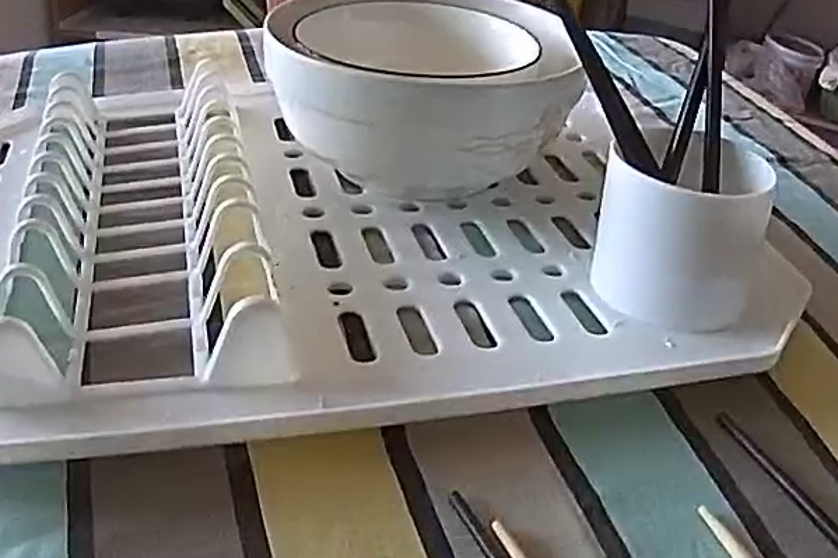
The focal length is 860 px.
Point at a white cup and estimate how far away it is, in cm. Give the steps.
Pixel: (677, 256)
Edges: (598, 217), (765, 247)
Size in pixels = √((765 − 598)² + (247 − 217)²) = 170 px
True size ≈ 6.7 cm
Depth = focal length × true size ÷ size in pixels = 860 × 6.7 ÷ 170 = 33.9 cm
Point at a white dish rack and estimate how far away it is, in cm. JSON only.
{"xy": [109, 276], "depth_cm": 33.6}
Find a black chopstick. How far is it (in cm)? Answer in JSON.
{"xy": [631, 143], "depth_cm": 32.8}
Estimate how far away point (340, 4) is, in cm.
41.5
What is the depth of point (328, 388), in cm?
28.7
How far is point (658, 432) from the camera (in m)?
0.300
